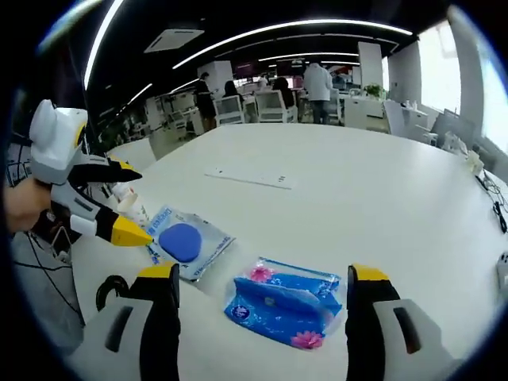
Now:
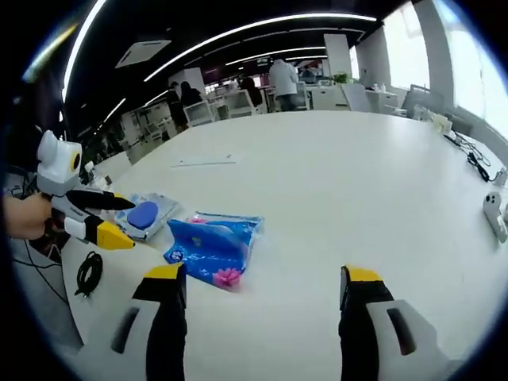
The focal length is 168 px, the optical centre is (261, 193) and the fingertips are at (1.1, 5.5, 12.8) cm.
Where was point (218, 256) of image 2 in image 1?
[294, 318]
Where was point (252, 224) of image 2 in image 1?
[327, 282]
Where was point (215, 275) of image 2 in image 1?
[295, 339]
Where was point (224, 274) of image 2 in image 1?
[304, 337]
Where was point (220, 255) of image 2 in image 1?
[296, 316]
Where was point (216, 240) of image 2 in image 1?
[294, 304]
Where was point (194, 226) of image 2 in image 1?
[269, 287]
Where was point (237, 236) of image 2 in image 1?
[324, 305]
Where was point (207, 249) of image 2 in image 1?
[280, 309]
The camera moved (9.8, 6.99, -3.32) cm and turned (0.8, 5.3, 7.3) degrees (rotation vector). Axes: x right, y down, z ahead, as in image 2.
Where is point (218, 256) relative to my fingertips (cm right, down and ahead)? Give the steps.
Same point in image 1: (294, 318)
Lens distortion: too large to triangulate
Estimated depth: about 19.5 cm
Right of the camera: about -5.4 cm
Down from the camera: about 7.9 cm
Offset = (right, down, depth) - fingertips = (-5.4, 7.9, 19.5) - (1.1, 5.5, 12.8) = (-6.5, 2.4, 6.7) cm
Between the fingers? no
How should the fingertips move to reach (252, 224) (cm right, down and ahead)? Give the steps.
Same point in image 1: (327, 282)
Lens distortion: too large to triangulate
Estimated depth: about 22.8 cm
Right of the camera = (x - centre x) * depth / focal length = (252 - 261) * 22.8 / 168 = -1.2 cm
Down from the camera = (y - centre y) * depth / focal length = (224 - 193) * 22.8 / 168 = 4.2 cm
Offset = (right, down, depth) - fingertips = (-1.2, 4.2, 22.8) - (1.1, 5.5, 12.8) = (-2.3, -1.3, 10.0) cm
Between the fingers? no
